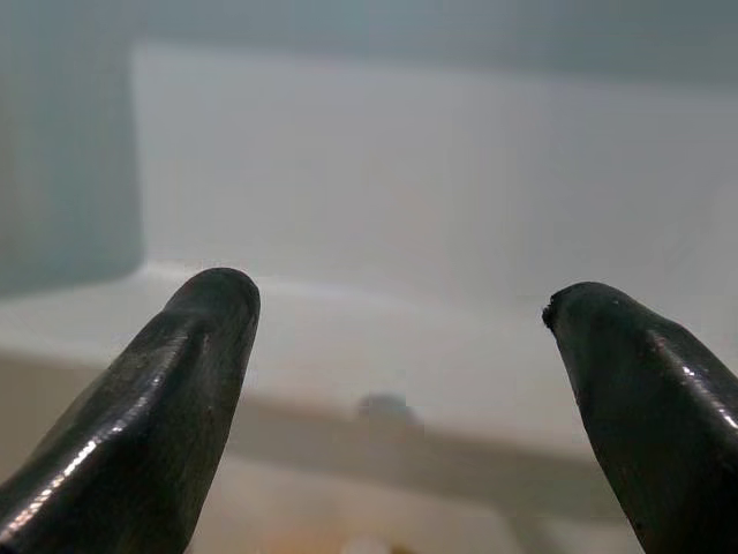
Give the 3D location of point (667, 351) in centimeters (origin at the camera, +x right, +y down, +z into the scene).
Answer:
(4.3, 1.2, 6.7)

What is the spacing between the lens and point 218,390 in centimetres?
7.3

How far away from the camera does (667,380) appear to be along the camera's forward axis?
65 millimetres

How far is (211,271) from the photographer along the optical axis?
89 millimetres

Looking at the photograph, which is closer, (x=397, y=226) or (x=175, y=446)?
(x=175, y=446)

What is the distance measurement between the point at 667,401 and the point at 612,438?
1.6cm

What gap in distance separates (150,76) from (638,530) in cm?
19.8

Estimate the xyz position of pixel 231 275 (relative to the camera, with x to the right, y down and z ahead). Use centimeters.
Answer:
(-2.7, 0.1, 9.0)

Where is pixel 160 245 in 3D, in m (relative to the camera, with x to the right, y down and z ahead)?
(-0.091, -0.012, 0.203)

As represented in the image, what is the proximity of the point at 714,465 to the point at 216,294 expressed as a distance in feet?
0.246

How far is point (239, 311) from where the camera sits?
0.084 m

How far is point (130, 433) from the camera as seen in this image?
0.183 feet

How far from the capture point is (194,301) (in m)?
0.075

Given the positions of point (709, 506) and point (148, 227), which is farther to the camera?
point (148, 227)

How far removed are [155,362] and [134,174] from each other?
154 millimetres

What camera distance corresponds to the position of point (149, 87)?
17.6 centimetres

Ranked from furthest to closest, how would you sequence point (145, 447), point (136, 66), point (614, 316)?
point (136, 66) → point (614, 316) → point (145, 447)

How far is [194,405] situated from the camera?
2.58 inches

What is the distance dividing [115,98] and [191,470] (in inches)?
6.55

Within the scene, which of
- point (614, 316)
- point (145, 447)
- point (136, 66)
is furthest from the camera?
point (136, 66)

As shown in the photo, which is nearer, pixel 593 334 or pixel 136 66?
pixel 593 334

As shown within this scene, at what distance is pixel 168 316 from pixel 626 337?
72 mm

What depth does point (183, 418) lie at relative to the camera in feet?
0.207
